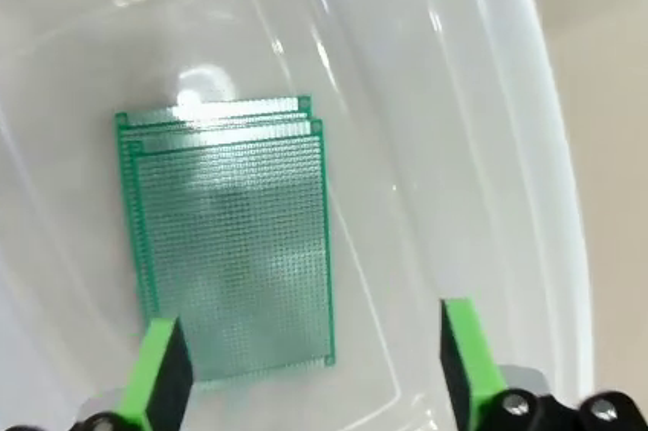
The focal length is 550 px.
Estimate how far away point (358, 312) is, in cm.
26.5
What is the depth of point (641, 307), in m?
0.337
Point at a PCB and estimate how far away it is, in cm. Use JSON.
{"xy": [230, 242], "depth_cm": 23.6}
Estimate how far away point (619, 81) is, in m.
0.287
